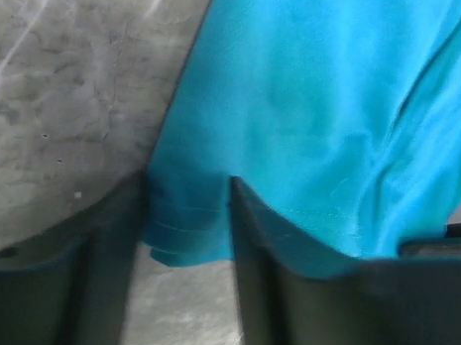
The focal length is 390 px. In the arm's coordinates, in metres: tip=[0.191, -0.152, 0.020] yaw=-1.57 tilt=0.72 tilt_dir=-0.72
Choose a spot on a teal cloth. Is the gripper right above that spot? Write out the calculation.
Teal cloth: at (350, 83)
Spot straight below the gripper: (181, 179)
Error right in the image ≈ 0.084 m
Error up in the image ≈ 0.030 m
Image right, in the arm's axes = (cos(yaw), sin(yaw)) = (cos(-1.57), sin(-1.57)) = (0.001, -1.000)
Image up, in the arm's axes = (-sin(yaw), cos(yaw)) = (1.000, 0.001)
Move = error right × image right + error up × image up = 0.084 × (0.001, -1.000) + 0.030 × (1.000, 0.001) = (0.030, -0.084) m
Target = tip + move = (0.191, -0.152) + (0.030, -0.084) = (0.221, -0.236) m
Length of the move = √(0.030² + (-0.084)²) = 0.089 m
Lined up (within 0.02 m)? 0.089 ≥ 0.02, so no
